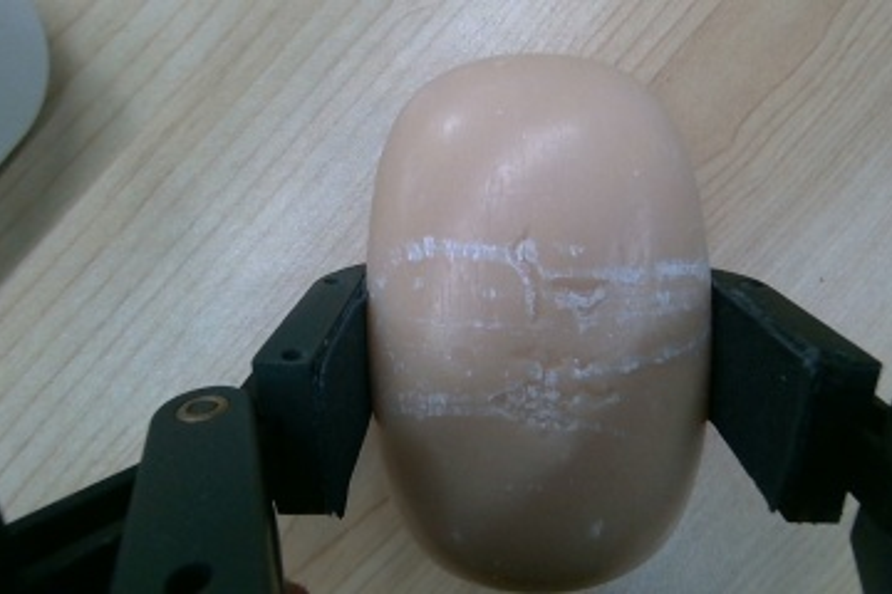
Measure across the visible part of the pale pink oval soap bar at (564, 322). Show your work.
Real size ≈ 5.1 cm
Opposite edges: (370, 322), (707, 322)
Size in pixels = 707 - 370 = 337 px
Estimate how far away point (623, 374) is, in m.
0.074
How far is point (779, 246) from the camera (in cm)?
12.1
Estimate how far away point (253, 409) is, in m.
0.069
